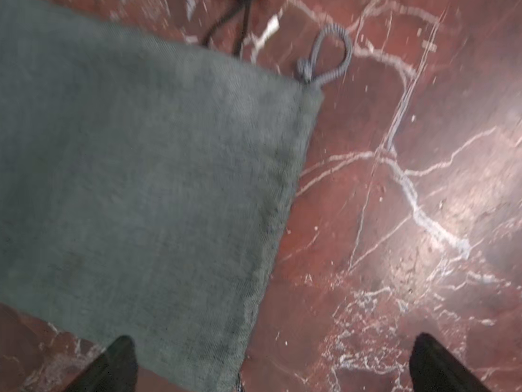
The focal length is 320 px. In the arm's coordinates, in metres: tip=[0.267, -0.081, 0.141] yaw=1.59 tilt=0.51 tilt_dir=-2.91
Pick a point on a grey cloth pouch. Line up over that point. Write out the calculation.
Grey cloth pouch: at (133, 142)
Where the gripper would land: (293, 253)
Offset right in the image ≈ -0.112 m
Offset up in the image ≈ 0.071 m
Image right, in the arm's axes = (cos(yaw), sin(yaw)) = (cos(1.59), sin(1.59)) = (-0.019, 1.000)
Image up, in the arm's axes = (-sin(yaw), cos(yaw)) = (-1.000, -0.019)
Move = offset right × image right + offset up × image up = -0.112 × (-0.019, 1.000) + 0.071 × (-1.000, -0.019) = (-0.069, -0.113) m
Goal = tip + move = (0.267, -0.081) + (-0.069, -0.113) = (0.198, -0.194) m
Length of the move = √((-0.069)² + (-0.113)²) = 0.132 m
Lined up already (within 0.02 m)? 0.132 ≥ 0.02, so no
